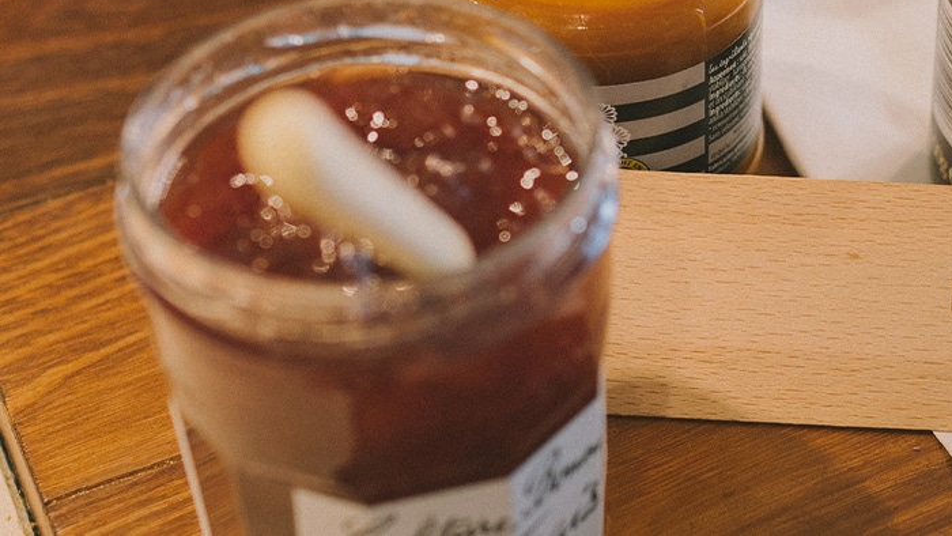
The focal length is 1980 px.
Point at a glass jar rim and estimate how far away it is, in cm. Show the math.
Position in the image: (367, 293)
Endpoints: (114, 203), (616, 150)
Size in pixels = sqrt((616 - 114)**2 + (203 - 150)**2) = 505 px
Physical size ~ 7.2 cm
Depth = focal length * physical size / size in pixels = 1980 * 7.2 / 505 = 28.2 cm
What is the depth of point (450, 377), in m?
0.280
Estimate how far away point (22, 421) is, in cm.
39.6
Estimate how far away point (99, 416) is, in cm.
39.6
